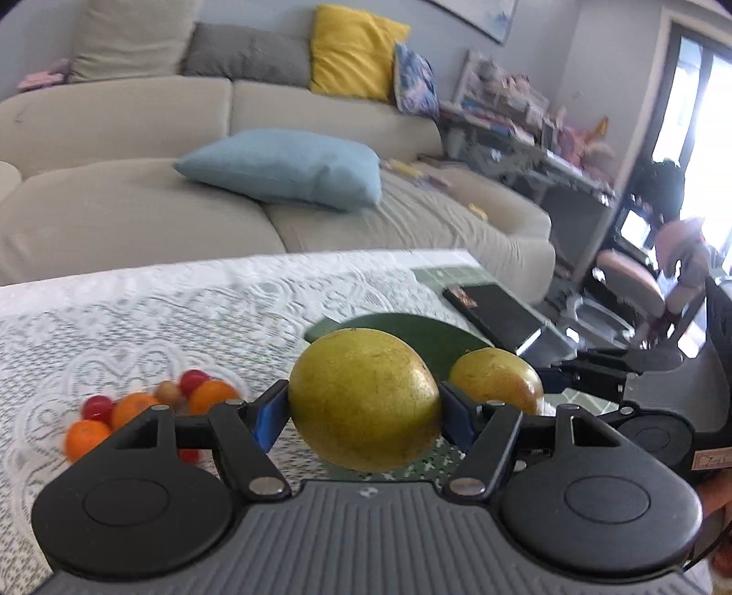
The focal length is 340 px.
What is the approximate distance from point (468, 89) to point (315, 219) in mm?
1470

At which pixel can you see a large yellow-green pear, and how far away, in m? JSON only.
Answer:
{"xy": [366, 394], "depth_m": 0.117}

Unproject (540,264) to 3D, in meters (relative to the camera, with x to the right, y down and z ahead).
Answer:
(0.606, -0.145, 1.088)

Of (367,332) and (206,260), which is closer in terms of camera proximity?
(367,332)

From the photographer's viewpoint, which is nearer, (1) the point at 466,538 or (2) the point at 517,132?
(1) the point at 466,538

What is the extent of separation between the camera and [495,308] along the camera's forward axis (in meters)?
0.528

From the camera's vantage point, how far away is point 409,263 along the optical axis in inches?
24.08

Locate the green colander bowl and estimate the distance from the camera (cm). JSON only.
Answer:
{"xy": [439, 337], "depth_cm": 32.1}

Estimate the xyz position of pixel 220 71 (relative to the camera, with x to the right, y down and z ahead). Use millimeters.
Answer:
(-504, -805, 886)

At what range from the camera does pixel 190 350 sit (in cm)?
31.2

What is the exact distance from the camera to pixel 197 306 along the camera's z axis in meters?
0.369

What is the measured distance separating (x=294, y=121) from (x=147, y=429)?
4.051 feet

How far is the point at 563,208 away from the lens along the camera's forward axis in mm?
2057

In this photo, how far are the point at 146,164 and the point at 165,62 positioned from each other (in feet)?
1.565

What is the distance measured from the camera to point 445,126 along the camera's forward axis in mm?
1520

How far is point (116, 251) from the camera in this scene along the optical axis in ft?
1.351

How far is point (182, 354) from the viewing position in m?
0.306

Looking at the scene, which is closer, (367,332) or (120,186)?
(367,332)

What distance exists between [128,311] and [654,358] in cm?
49.2
